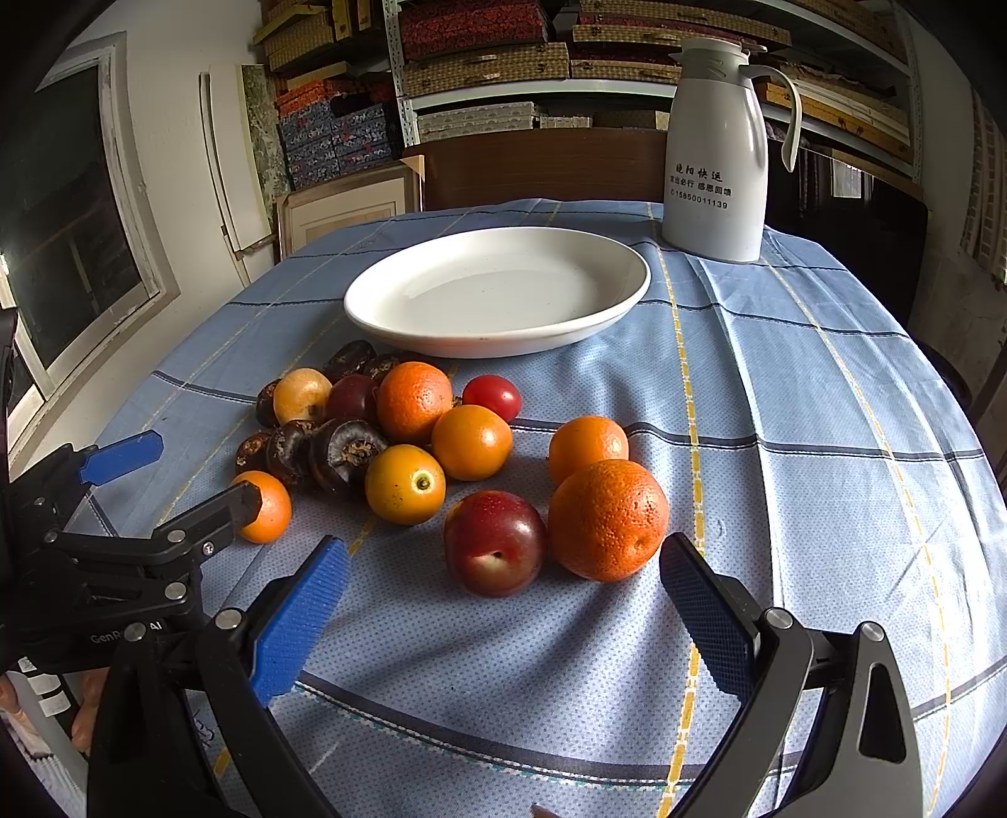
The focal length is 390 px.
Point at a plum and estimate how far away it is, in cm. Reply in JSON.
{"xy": [494, 542], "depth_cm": 13.0}
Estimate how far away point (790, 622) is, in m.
0.060
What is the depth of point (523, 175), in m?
1.055
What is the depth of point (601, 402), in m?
0.226
